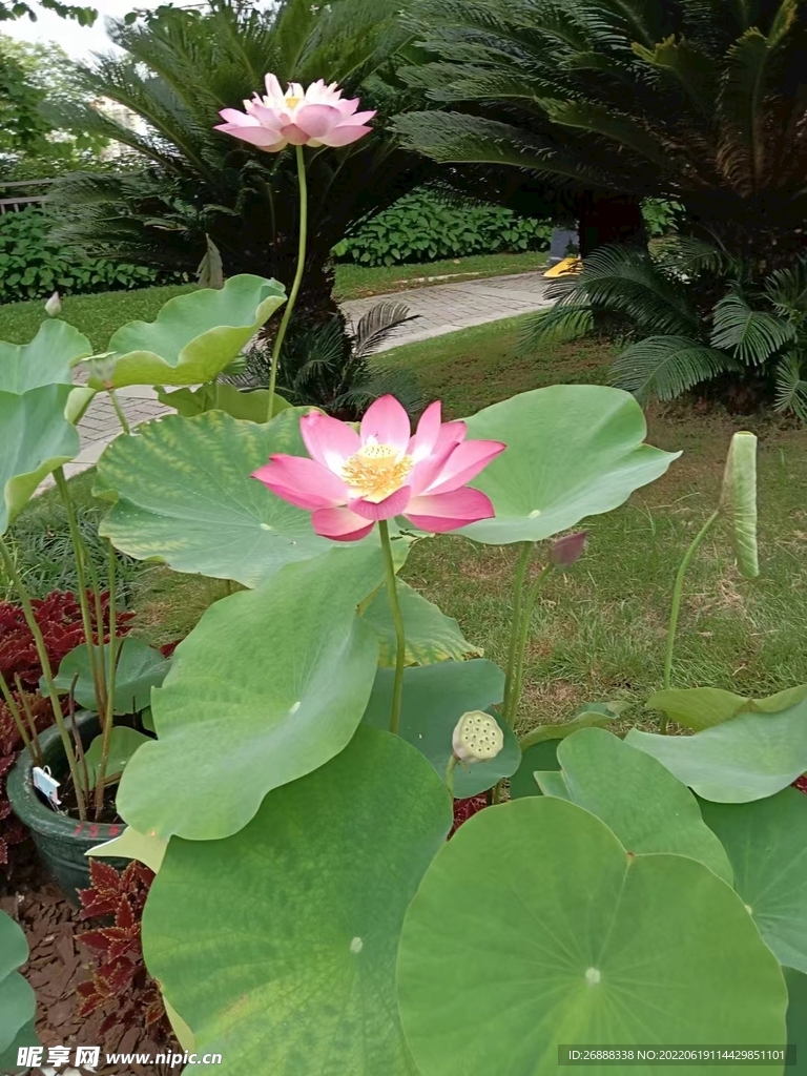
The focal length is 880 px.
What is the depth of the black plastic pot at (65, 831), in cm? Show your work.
Opposite edges: (45, 730), (85, 888)
Actual span ≈ 24.2 cm
Span in the image = sqrt((85 - 45)^2 + (888 - 730)^2) = 163 px
Depth = focal length * actual span / span in the image = 880 * 24.2 / 163 = 130.7 cm
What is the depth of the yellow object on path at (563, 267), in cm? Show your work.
Opposite edges: (542, 275), (582, 265)
Actual span ≈ 18.6 cm
Span in the image = sqrt((582 - 542)^2 + (275 - 265)^2) = 41 px
Depth = focal length * actual span / span in the image = 880 * 18.6 / 41 = 399.2 cm
